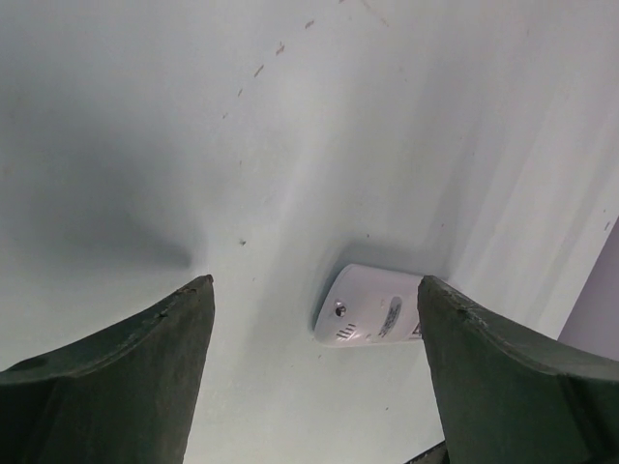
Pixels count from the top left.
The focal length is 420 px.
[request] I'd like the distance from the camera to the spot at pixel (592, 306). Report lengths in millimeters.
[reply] Roughly 736 mm
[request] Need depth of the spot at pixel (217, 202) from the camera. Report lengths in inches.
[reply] Roughly 5.9 in
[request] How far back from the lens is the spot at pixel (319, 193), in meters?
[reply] Roughly 0.184 m
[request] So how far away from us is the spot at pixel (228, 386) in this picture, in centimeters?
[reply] Roughly 19.1 cm
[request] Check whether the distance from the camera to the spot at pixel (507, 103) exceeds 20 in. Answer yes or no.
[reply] No
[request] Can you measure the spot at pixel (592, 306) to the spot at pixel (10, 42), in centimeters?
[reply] Roughly 88.4 cm
